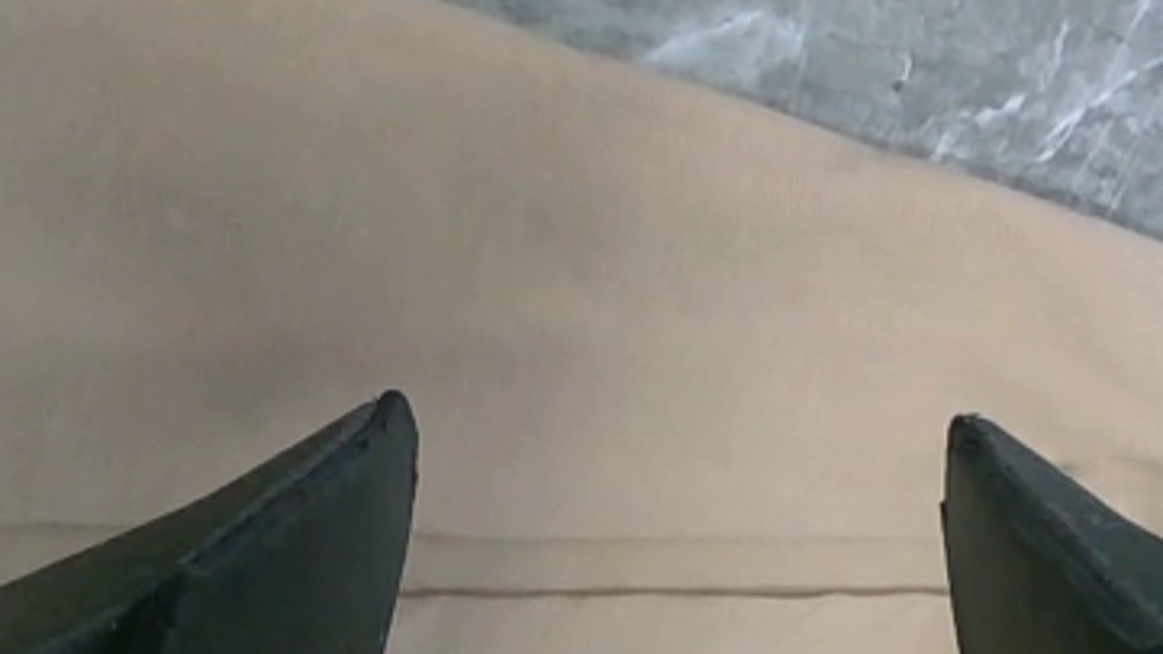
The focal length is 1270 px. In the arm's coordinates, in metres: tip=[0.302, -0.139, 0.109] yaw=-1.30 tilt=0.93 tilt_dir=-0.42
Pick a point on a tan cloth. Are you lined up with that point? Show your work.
Tan cloth: at (91, 191)
Going straight down, the gripper lands at: (345, 296)
Offset right in the image ≈ -0.040 m
Offset up in the image ≈ 0.021 m
Image right, in the arm's axes = (cos(yaw), sin(yaw)) = (cos(-1.30), sin(-1.30)) = (0.267, -0.964)
Image up, in the arm's axes = (-sin(yaw), cos(yaw)) = (0.964, 0.267)
Move = offset right × image right + offset up × image up = -0.040 × (0.267, -0.964) + 0.021 × (0.964, 0.267) = (0.010, 0.044) m
Goal = tip + move = (0.302, -0.139) + (0.010, 0.044) = (0.312, -0.095) m
Distance to move = √(0.010² + 0.044²) = 0.045 m
Lined up (within 0.02 m)? 0.045 ≥ 0.02, so no
